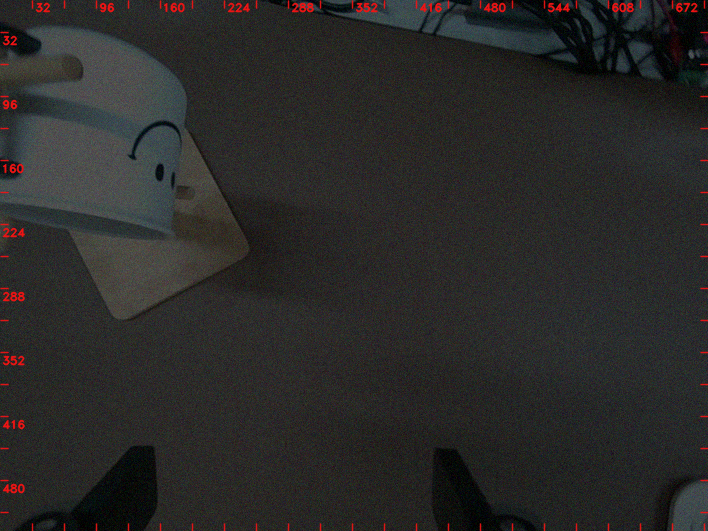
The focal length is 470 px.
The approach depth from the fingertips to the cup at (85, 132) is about 0.06 m.
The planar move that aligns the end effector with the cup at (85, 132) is 0.10 m to the left and 0.13 m up.
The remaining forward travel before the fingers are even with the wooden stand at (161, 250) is 0.34 m.
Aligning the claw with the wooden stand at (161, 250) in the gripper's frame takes 0.16 m to the left and 0.08 m up.
